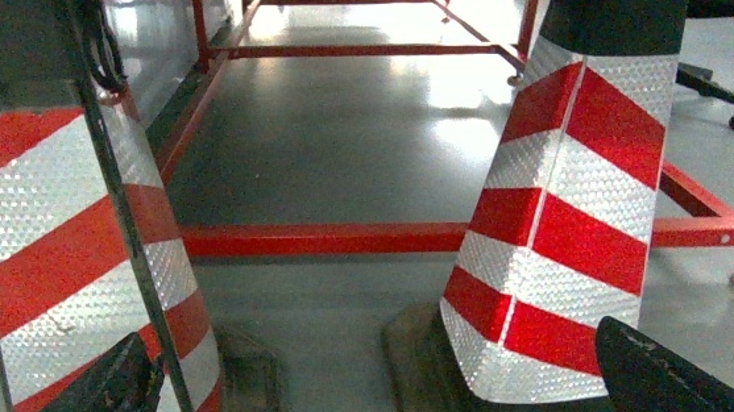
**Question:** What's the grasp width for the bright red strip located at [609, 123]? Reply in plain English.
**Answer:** Measured across, the bright red strip located at [609, 123] comes to 0.05m.

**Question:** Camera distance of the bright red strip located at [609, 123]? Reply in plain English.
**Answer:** Along the camera's viewing axis, the bright red strip located at [609, 123] is 0.50m out.

